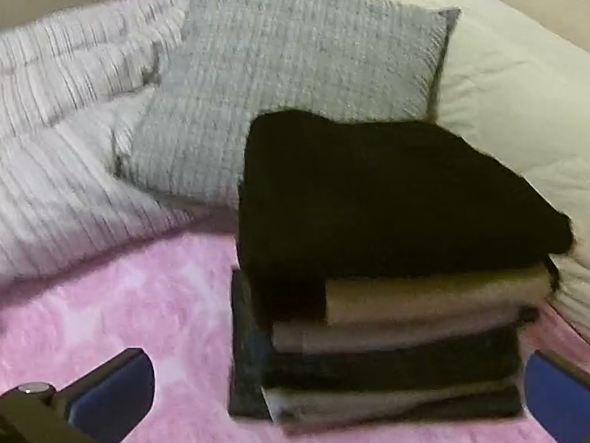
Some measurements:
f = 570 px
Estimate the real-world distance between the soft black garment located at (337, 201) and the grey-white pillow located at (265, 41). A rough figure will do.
Roughly 36 centimeters.

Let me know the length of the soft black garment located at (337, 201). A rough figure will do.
Roughly 29 centimeters.

